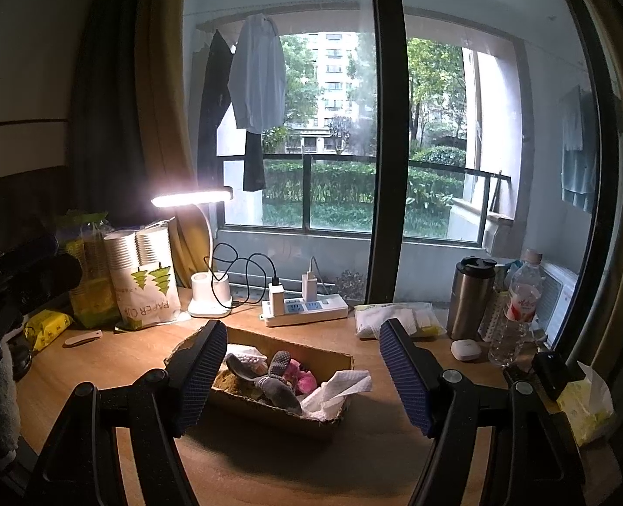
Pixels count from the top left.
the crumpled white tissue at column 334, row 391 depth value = 0.292 m
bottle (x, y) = column 517, row 309
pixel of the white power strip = column 307, row 309
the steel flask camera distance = 0.458 m
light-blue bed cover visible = N
